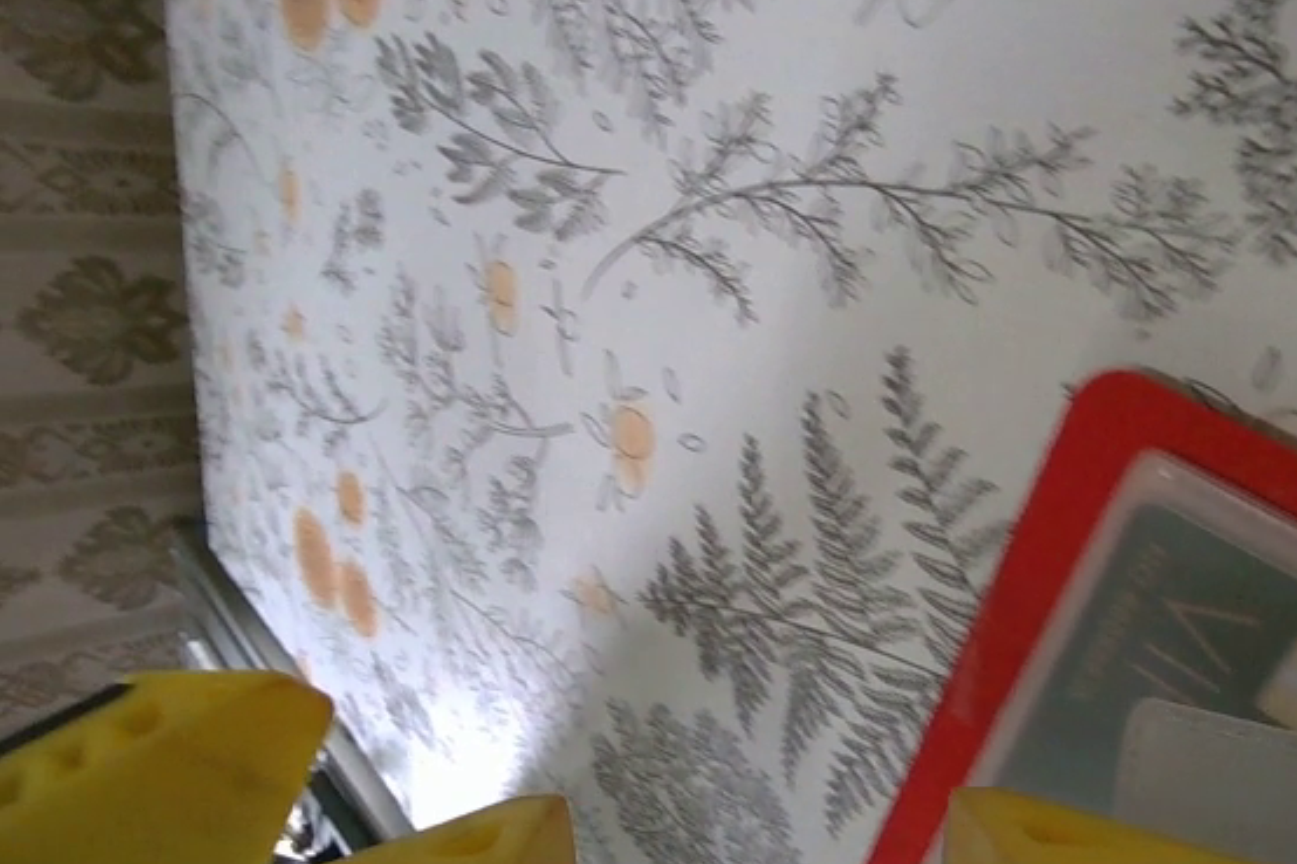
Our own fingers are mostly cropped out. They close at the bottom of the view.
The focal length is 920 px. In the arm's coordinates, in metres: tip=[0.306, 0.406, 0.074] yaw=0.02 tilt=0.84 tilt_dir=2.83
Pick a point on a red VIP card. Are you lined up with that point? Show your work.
Red VIP card: at (1197, 563)
Spot straight below the gripper: (1020, 688)
Offset right in the image ≈ 0.022 m
Offset up in the image ≈ 0.024 m
Image right, in the arm's axes = (cos(yaw), sin(yaw)) = (cos(0.02), sin(0.02)) = (1.000, 0.020)
Image up, in the arm's axes = (-sin(yaw), cos(yaw)) = (-0.020, 1.000)
Move = offset right * image right + offset up * image up = 0.022 * (1.000, 0.020) + 0.024 * (-0.020, 1.000) = (0.022, 0.024) m
Target = tip + move = (0.306, 0.406) + (0.022, 0.024) = (0.328, 0.430) m
Distance to move = sqrt(0.022^2 + 0.024^2) = 0.033 m
Lined up (within 0.02 m)? 0.033 >= 0.02, so no
